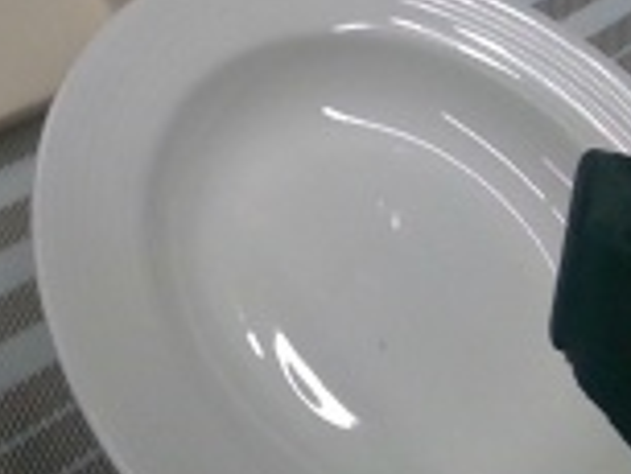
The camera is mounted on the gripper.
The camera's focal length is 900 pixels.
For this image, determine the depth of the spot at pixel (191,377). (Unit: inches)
approx. 8.5 in
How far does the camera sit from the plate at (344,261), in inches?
approx. 10.5 in
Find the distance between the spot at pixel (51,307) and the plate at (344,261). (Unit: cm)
approx. 9.7 cm
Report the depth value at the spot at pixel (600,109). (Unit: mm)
approx. 302 mm
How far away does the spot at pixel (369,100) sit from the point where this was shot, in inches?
approx. 11.6 in
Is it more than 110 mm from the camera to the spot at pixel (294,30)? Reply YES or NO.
YES
